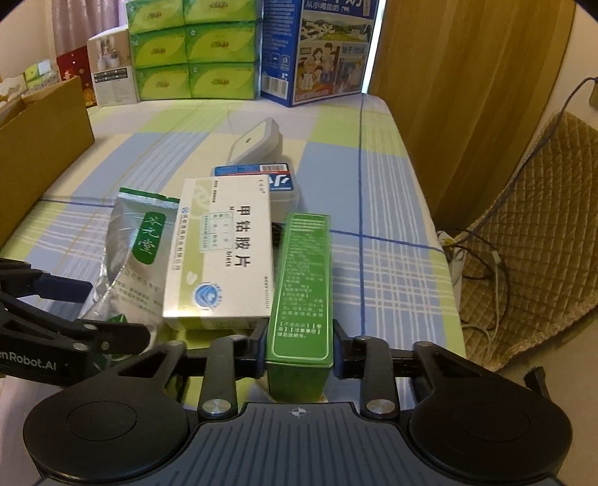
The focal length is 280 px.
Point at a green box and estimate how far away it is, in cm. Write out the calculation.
Pixel: (301, 295)
Edges: (271, 308), (332, 308)
Size in pixels = 332 - 271 = 61 px
Real size ~ 2.7 cm
Depth = focal length * real size / size in pixels = 280 * 2.7 / 61 = 12.4 cm
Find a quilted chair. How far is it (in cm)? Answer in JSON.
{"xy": [531, 209], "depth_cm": 48.7}
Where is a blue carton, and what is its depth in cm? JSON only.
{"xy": [318, 52], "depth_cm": 39.4}
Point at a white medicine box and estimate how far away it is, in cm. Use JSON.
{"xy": [221, 254], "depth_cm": 18.0}
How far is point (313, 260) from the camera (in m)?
0.144
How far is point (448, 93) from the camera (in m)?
0.502
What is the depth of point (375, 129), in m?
0.421
